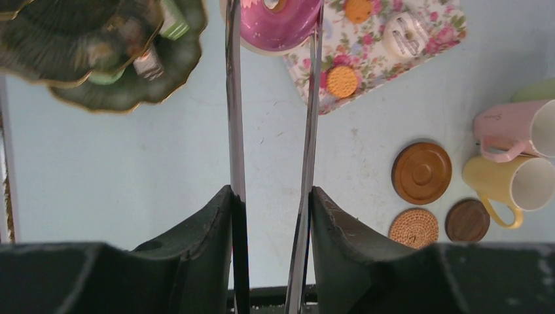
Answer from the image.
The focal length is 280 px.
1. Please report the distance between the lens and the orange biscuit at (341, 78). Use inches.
The camera is 17.0 in from the orange biscuit at (341, 78).
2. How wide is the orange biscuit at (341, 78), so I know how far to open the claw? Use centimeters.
Something like 4.9 cm.
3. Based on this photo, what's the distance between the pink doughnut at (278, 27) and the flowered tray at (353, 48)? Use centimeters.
Around 33.0 cm.
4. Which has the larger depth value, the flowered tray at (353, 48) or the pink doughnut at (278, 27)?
I think the flowered tray.
